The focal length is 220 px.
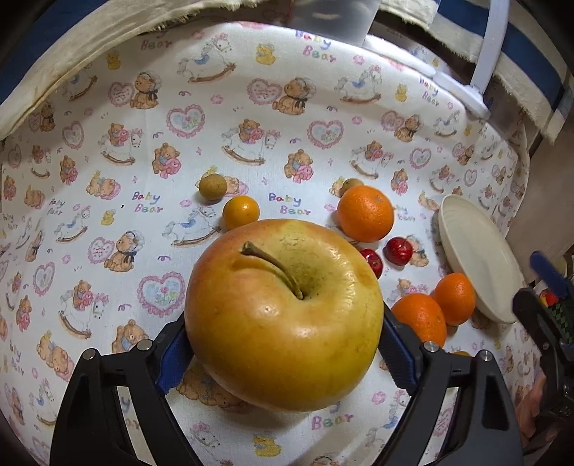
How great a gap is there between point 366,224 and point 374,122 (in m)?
0.11

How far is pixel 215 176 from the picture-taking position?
173mm

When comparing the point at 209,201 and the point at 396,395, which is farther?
the point at 209,201

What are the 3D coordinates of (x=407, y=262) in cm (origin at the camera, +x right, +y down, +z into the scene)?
(10.7, 2.1, 17.3)

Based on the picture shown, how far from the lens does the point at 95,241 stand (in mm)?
134

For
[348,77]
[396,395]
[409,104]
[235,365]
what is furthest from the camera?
[409,104]

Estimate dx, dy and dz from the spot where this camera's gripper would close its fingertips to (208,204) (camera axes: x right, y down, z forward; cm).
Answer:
(-6.6, -6.5, 4.9)

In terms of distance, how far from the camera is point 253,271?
72 millimetres

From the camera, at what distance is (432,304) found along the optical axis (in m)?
0.12

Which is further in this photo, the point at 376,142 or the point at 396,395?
the point at 376,142

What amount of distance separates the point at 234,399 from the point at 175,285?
83mm

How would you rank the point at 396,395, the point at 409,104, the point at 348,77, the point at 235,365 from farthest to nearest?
1. the point at 409,104
2. the point at 348,77
3. the point at 396,395
4. the point at 235,365

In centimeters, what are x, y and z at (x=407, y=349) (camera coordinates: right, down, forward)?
(4.7, 4.2, 6.8)

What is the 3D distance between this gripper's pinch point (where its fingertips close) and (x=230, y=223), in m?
0.07

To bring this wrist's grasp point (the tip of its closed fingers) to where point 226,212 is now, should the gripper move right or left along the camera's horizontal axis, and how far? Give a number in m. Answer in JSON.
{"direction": "left", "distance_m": 0.043}

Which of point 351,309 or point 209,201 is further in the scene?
point 209,201

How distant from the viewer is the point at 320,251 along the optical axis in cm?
8.3

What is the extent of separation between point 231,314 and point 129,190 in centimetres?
18.4

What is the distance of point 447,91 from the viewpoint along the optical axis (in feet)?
0.54

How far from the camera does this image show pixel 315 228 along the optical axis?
9.0 cm

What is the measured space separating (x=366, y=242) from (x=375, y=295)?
0.340ft

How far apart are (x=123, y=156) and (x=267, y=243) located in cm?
18.9

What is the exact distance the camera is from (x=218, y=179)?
17.3cm

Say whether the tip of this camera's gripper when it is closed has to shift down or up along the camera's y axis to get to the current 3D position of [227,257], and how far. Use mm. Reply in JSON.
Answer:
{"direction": "up", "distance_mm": 28}

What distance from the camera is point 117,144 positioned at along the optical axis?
0.495ft

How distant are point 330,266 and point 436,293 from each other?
0.436 ft

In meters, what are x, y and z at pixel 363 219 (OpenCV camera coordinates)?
(0.060, -0.015, 0.162)
